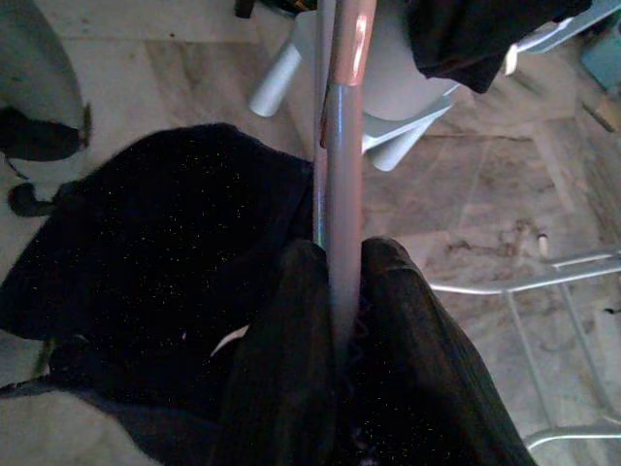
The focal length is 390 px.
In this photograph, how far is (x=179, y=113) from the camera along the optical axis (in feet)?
2.902

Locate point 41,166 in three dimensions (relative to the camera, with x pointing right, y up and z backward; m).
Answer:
(-0.328, 0.075, -0.482)

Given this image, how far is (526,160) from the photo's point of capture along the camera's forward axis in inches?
52.49

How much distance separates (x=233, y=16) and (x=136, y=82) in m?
0.332

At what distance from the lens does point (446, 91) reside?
69.1 cm

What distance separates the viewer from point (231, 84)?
3.133ft

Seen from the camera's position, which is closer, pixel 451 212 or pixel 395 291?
pixel 395 291

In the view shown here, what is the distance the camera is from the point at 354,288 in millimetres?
70

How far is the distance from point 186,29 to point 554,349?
129.2 centimetres

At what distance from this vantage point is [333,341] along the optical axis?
62 millimetres

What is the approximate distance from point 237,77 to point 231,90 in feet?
0.151

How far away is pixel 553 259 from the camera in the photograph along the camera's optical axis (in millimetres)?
1006

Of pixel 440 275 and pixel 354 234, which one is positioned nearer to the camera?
pixel 354 234

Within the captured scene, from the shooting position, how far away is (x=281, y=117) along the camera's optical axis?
3.199 ft

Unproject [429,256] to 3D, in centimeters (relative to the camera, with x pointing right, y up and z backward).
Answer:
(31.3, -7.5, -103.5)

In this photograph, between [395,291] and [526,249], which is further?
[526,249]

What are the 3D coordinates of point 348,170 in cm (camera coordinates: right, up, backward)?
(0.7, 1.1, -7.3)

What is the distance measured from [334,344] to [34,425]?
29.95 inches

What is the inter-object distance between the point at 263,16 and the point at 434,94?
0.615 m

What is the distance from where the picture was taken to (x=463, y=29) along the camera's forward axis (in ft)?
1.507

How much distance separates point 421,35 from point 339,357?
0.497 meters
